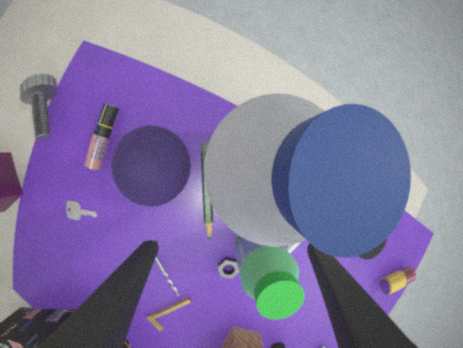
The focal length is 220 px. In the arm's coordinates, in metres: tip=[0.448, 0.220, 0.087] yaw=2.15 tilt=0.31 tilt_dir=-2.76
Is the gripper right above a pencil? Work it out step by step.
Pencil: pixel (205, 200)
Going straight down, the gripper lands at: (225, 200)
Error right in the picture ≈ -0.018 m
Error up in the picture ≈ 0.001 m
Picture right, in the arm's axes = (cos(yaw), sin(yaw)) = (cos(2.15), sin(2.15)) = (-0.547, 0.837)
Picture up, in the arm's axes = (-sin(yaw), cos(yaw)) = (-0.837, -0.547)
Move = error right · picture right + error up · picture up = -0.018 · (-0.547, 0.837) + 0.001 · (-0.837, -0.547) = (0.009, -0.016) m
Target = tip + move = (0.448, 0.220) + (0.009, -0.016) = (0.457, 0.204) m
Distance to move = √(0.009² + (-0.016)²) = 0.018 m
Lined up (within 0.02 m)? 0.018 < 0.02, so yes
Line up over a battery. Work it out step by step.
Battery: pixel (101, 137)
Going straight down, the gripper lands at: (225, 200)
Error right in the picture ≈ -0.122 m
Error up in the picture ≈ 0.061 m
Picture right, in the arm's axes = (cos(yaw), sin(yaw)) = (cos(2.15), sin(2.15)) = (-0.547, 0.837)
Picture up, in the arm's axes = (-sin(yaw), cos(yaw)) = (-0.837, -0.547)
Move = error right · picture right + error up · picture up = -0.122 · (-0.547, 0.837) + 0.061 · (-0.837, -0.547) = (0.016, -0.135) m
Target = tip + move = (0.448, 0.220) + (0.016, -0.135) = (0.464, 0.085) m
Distance to move = √(0.016² + (-0.135)²) = 0.136 m
Lined up to begin with (within 0.02 m)? 0.136 ≥ 0.02, so no
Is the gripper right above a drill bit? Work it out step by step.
Drill bit: pixel (165, 274)
Going straight down, the gripper lands at: (225, 200)
Error right in the picture ≈ -0.063 m
Error up in the picture ≈ -0.080 m
Picture right, in the arm's axes = (cos(yaw), sin(yaw)) = (cos(2.15), sin(2.15)) = (-0.547, 0.837)
Picture up, in the arm's axes = (-sin(yaw), cos(yaw)) = (-0.837, -0.547)
Move = error right · picture right + error up · picture up = -0.063 · (-0.547, 0.837) + (-0.080) · (-0.837, -0.547) = (0.101, -0.009) m
Target = tip + move = (0.448, 0.220) + (0.101, -0.009) = (0.549, 0.211) m
Distance to move = √(0.101² + (-0.009)²) = 0.101 m
Lined up (within 0.02 m)? 0.101 ≥ 0.02, so no
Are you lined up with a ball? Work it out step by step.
Ball: pixel (150, 166)
Going straight down, the gripper lands at: (225, 200)
Error right in the picture ≈ -0.053 m
Error up in the picture ≈ 0.034 m
Picture right, in the arm's axes = (cos(yaw), sin(yaw)) = (cos(2.15), sin(2.15)) = (-0.547, 0.837)
Picture up, in the arm's axes = (-sin(yaw), cos(yaw)) = (-0.837, -0.547)
Move = error right · picture right + error up · picture up = -0.053 · (-0.547, 0.837) + 0.034 · (-0.837, -0.547) = (0.001, -0.063) m
Target = tip + move = (0.448, 0.220) + (0.001, -0.063) = (0.449, 0.157) m
Distance to move = √(0.001² + (-0.063)²) = 0.063 m
Lined up (within 0.02 m)? 0.063 ≥ 0.02, so no
